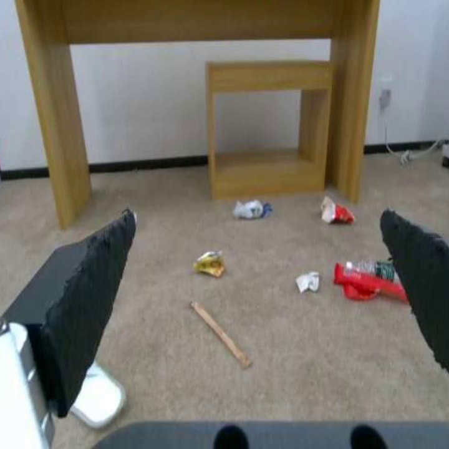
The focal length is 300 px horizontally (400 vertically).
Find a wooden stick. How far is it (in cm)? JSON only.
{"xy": [220, 333], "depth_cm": 77.9}
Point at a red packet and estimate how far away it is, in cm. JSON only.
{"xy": [366, 283], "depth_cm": 88.8}
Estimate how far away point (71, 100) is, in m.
1.394
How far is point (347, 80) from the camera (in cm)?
138.5
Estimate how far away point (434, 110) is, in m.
2.014
